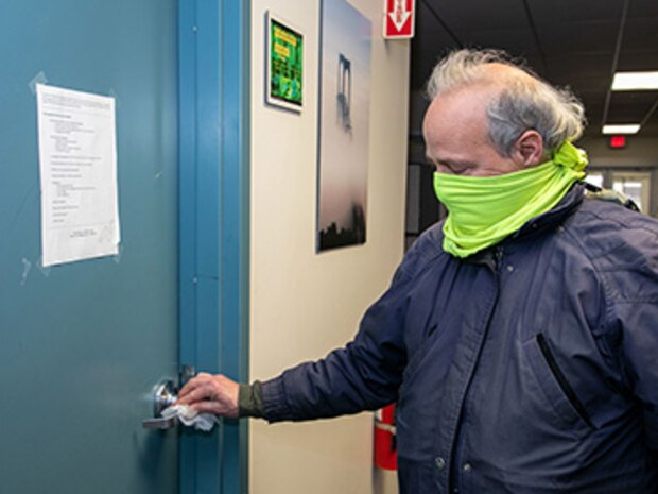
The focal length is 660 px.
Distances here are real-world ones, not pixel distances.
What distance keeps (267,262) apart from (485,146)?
58 cm

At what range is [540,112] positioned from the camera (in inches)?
45.8

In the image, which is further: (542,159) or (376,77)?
(376,77)

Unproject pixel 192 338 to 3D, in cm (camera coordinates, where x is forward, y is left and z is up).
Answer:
(139, 29, -19)

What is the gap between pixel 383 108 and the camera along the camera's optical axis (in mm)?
2400

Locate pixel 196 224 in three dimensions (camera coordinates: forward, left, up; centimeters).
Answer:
(135, 27, 5)

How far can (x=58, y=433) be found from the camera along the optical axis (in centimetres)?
105

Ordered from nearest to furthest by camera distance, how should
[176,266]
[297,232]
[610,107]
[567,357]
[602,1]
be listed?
[567,357] < [176,266] < [297,232] < [602,1] < [610,107]

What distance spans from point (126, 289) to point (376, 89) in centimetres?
137

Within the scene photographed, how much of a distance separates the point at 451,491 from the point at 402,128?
1.80 metres

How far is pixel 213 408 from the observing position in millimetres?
1324

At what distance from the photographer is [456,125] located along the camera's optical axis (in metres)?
1.19

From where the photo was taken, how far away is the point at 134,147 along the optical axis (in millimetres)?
1207

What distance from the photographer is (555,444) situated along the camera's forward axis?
3.50 feet

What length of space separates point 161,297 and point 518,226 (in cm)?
70

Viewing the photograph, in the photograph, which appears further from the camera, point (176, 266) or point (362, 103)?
point (362, 103)

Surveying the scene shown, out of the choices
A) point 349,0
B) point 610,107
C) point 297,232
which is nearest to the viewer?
point 297,232

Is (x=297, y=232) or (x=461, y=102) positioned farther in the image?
(x=297, y=232)

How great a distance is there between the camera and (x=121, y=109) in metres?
1.16

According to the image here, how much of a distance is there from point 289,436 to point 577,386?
0.85 meters

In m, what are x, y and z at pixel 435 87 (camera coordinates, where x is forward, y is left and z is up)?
(1.28, -0.21, 0.31)

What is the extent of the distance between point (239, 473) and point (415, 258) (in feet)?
1.93

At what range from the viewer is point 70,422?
1077 millimetres
